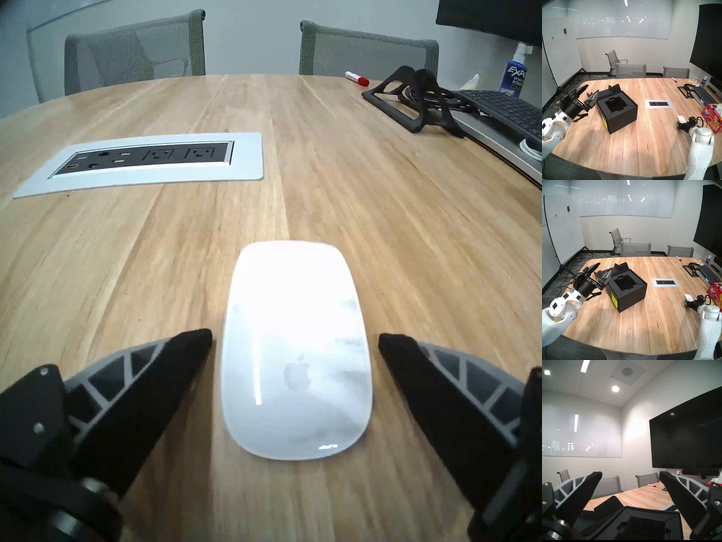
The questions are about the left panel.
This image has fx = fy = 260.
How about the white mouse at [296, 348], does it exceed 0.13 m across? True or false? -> False.
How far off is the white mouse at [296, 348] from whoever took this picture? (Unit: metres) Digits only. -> 0.101
